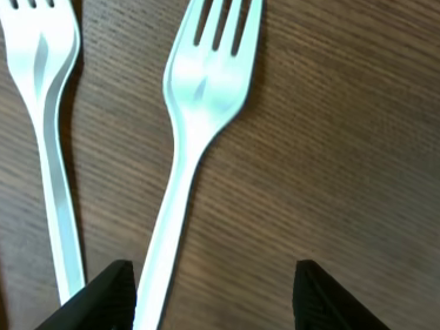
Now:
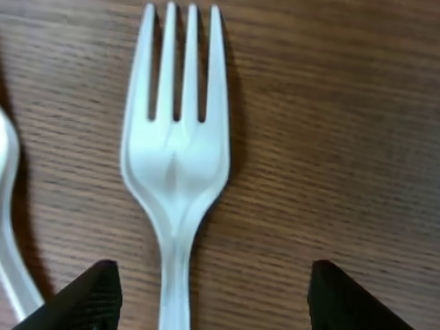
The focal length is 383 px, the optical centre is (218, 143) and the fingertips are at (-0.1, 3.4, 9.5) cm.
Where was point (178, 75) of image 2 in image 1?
[221, 21]
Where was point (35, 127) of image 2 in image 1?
[96, 36]
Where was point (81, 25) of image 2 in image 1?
out of view
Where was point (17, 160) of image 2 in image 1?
[75, 61]
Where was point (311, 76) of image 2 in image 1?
[323, 46]
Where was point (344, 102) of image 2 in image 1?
[344, 73]
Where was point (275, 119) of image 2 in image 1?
[288, 73]
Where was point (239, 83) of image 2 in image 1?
[266, 39]
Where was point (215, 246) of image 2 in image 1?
[216, 167]
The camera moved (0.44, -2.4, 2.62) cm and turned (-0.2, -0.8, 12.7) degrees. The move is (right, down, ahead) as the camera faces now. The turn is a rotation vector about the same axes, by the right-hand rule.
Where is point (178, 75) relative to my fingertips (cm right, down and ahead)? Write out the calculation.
Match in image 1: (221, 21)
Lens distortion: small
Corrected for the turn = (221, 21) rotated by (0.2, 0.8, -12.7) degrees = (199, 21)
Disparity in y = 21 - 75 = -54 px
Pixels from centre = 21 - 143 = -122 px
Depth = (focal length * move down - pixels from centre * move ahead) / disparity = (383 * (-2.4) - (-122) * 2.62) / (-54) = (-919.2 - (-319.64)) / (-54) = -599.56 / (-54) = 11.1 cm
Right of the camera = (x - centre x) * depth / focal length = (178 - 218) * 11.1 / 383 = -1.2 cm
Down from the camera = (y - centre y) * depth / focal length = (75 - 143) * 11.1 / 383 = -2.0 cm
Offset = (right, down, depth) - fingertips = (-1.2, -2.0, 11.1) - (-0.1, 3.4, 9.5) = (-1.1, -5.4, 1.6) cm
Between the fingers? no
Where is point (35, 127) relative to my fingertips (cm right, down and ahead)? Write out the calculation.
Match in image 1: (96, 36)
Lens distortion: small
Corrected for the turn = (96, 36) rotated by (0.2, 0.8, -12.7) degrees = (81, 64)
Disparity in y = 64 - 127 = -63 px
Pixels from centre = 64 - 143 = -79 px
Depth = (focal length * move down - pixels from centre * move ahead) / disparity = (383 * (-2.4) - (-79) * 2.62) / (-63) = (-919.2 - (-206.98)) / (-63) = -712.22 / (-63) = 11.3 cm
Right of the camera = (x - centre x) * depth / focal length = (35 - 218) * 11.3 / 383 = -5.4 cm
Down from the camera = (y - centre y) * depth / focal length = (127 - 143) * 11.3 / 383 = -0.5 cm
Offset = (right, down, depth) - fingertips = (-5.4, -0.5, 11.3) - (-0.1, 3.4, 9.5) = (-5.3, -3.9, 1.8) cm
Between the fingers? no
